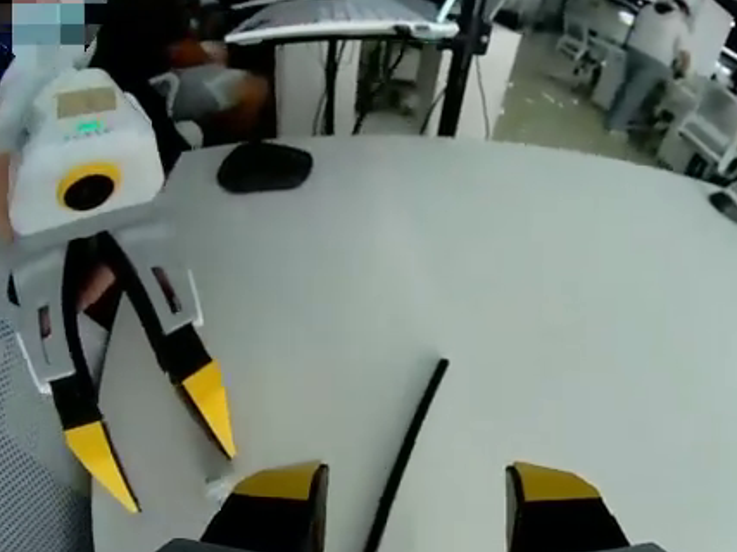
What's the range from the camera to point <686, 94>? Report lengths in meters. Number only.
2.008
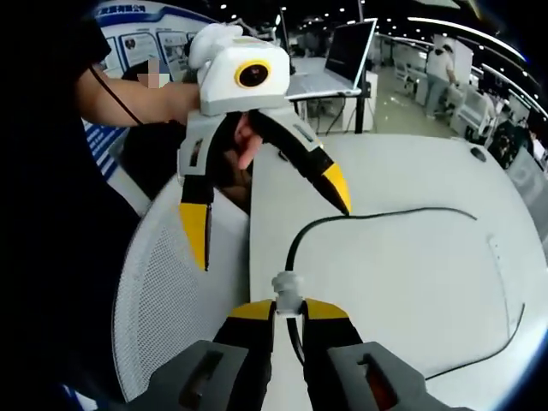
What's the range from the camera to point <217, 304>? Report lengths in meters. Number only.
0.251
